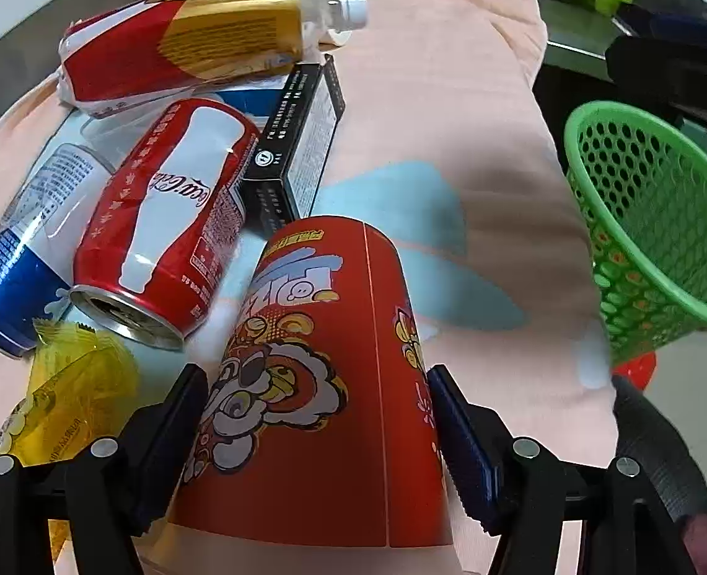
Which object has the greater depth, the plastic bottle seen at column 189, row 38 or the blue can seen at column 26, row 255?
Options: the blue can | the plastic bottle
the plastic bottle
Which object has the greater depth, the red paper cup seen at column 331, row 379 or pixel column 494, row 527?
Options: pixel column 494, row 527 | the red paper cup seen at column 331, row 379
the red paper cup seen at column 331, row 379
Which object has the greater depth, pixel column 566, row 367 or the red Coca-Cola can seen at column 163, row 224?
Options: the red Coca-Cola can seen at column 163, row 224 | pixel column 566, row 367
pixel column 566, row 367
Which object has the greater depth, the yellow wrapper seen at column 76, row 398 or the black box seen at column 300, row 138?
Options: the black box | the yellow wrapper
the black box
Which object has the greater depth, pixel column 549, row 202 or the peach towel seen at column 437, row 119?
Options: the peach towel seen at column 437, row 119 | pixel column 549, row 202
the peach towel seen at column 437, row 119
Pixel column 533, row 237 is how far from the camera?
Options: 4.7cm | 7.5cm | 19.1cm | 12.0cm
19.1cm
